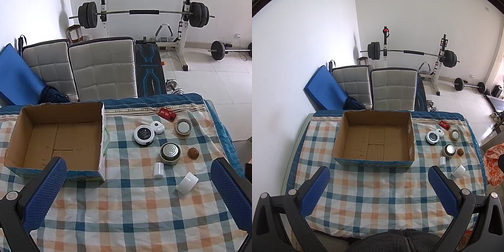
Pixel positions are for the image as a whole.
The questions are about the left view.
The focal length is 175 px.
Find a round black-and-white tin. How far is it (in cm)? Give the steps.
Position in the image: (144, 135)
Edge pixels: (132, 135), (155, 135)
Apparent size = 155 − 132 = 23 px
True size ≈ 8.0 cm
Depth = focal length × true size ÷ apparent size = 175 × 8.0 ÷ 23 = 60.9 cm
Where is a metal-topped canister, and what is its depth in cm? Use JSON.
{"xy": [170, 153], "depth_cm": 53.6}
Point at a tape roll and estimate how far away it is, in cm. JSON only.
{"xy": [187, 183], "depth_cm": 46.4}
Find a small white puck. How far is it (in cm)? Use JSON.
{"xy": [157, 127], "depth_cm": 64.4}
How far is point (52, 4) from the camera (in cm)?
142.7
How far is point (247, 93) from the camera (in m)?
1.864
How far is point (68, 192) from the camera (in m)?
0.487
